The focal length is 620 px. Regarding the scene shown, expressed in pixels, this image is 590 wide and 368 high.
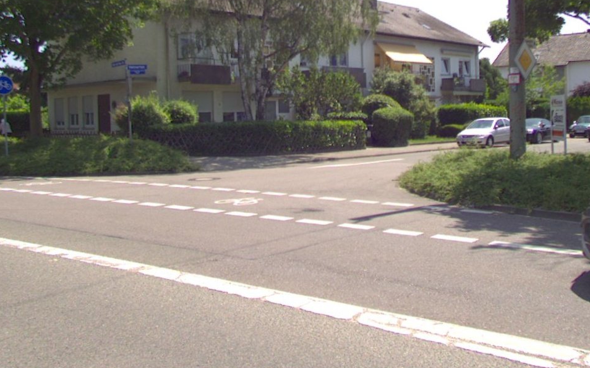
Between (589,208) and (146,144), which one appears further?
(146,144)

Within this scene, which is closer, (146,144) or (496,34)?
(496,34)

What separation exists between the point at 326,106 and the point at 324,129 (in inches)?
134

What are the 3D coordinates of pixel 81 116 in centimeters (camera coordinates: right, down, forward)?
(-1167, -363, 3378)

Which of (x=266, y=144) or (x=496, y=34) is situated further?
(x=266, y=144)

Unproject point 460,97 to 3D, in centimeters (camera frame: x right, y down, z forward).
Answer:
(1284, -649, 4724)

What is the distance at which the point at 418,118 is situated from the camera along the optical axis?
1372 inches

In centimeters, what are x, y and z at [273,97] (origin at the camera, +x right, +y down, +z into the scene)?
(-114, -446, 3251)

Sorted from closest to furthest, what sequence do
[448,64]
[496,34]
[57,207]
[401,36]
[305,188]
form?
[57,207] → [305,188] → [496,34] → [401,36] → [448,64]

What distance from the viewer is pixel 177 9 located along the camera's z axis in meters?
25.3

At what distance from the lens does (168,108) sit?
2695 centimetres

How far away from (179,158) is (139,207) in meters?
9.27

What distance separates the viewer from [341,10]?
21992 mm

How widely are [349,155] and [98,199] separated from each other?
1506 cm

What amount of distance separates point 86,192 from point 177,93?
1633 centimetres

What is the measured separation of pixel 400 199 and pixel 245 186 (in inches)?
160

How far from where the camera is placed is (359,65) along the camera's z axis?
1516 inches

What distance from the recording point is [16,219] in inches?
383

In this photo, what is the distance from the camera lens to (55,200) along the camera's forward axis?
11.9 meters

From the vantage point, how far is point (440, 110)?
37.1 m

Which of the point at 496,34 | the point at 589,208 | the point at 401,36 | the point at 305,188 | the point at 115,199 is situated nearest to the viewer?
the point at 589,208

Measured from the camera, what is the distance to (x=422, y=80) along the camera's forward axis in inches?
1652

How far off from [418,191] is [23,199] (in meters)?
7.78
